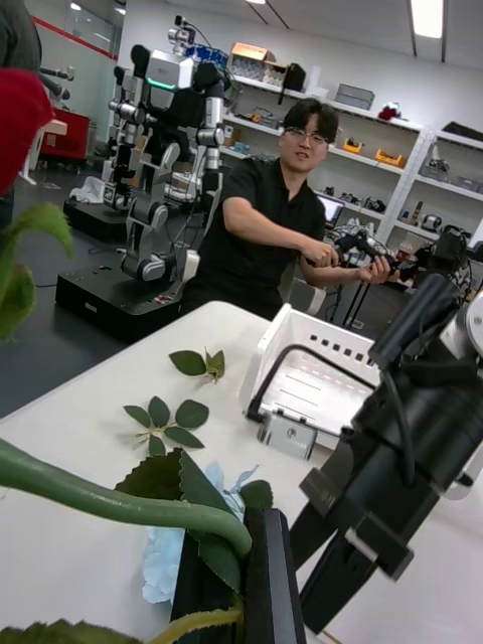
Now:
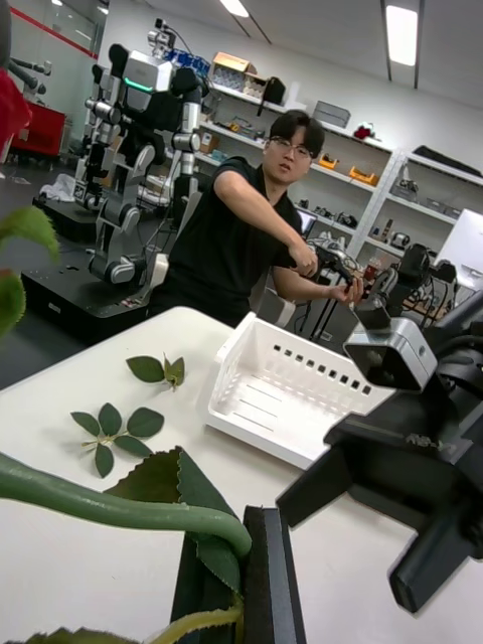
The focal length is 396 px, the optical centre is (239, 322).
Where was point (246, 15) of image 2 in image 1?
[263, 2]
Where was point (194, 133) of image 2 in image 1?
[218, 127]
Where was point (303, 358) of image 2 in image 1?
[340, 347]
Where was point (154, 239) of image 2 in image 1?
[182, 236]
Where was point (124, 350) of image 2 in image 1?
[165, 346]
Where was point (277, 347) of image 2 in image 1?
[313, 337]
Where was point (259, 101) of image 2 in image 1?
[279, 89]
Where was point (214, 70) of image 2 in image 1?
[233, 61]
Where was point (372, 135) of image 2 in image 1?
[398, 115]
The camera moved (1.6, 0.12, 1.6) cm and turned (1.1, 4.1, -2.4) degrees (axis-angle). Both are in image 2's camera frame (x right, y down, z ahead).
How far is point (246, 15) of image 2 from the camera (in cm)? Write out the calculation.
Same point in image 1: (263, 2)
Lens distortion: too large to triangulate
Estimated depth: about 503.0 cm
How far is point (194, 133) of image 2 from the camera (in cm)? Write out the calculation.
Same point in image 1: (218, 127)
Lens distortion: small
With the camera's turn undone = (218, 127) rotated by (-1.1, -4.1, 2.4) degrees = (198, 134)
Parallax in x = 198 - 194 = 4 px, too small to triangulate
Estimated depth: about 194.6 cm
